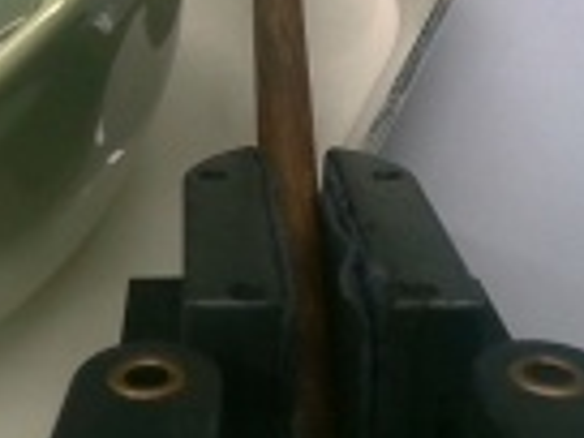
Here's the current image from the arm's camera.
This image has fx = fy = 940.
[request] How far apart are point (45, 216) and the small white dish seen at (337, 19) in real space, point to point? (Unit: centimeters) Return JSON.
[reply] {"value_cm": 7.8}
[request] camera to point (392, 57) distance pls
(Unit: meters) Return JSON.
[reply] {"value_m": 0.152}
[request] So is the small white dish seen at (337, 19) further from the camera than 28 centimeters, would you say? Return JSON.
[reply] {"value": false}
